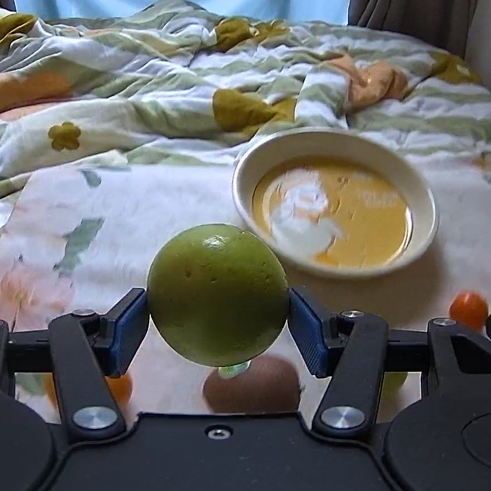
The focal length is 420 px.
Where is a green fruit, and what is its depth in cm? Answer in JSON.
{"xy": [217, 286], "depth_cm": 12.4}
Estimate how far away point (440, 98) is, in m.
0.908
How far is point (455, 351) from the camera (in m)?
0.085
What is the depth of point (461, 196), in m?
0.415
